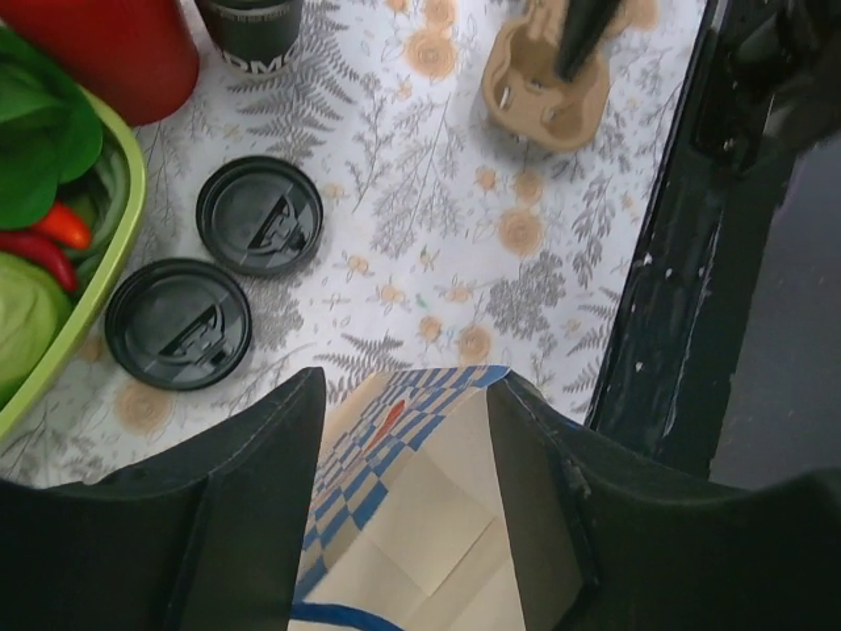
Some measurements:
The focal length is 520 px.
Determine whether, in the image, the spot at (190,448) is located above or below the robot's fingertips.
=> Below
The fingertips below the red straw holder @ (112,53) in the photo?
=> Yes
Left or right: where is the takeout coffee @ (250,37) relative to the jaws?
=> Left
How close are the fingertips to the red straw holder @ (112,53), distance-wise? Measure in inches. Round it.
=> 12 inches
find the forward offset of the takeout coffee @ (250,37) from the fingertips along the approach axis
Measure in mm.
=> 284 millimeters
